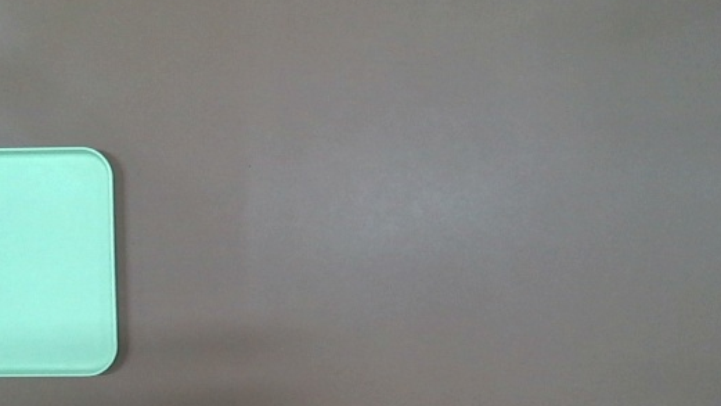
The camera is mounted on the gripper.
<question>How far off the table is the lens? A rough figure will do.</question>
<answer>633mm</answer>
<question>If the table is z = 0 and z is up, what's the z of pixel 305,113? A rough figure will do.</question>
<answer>0mm</answer>
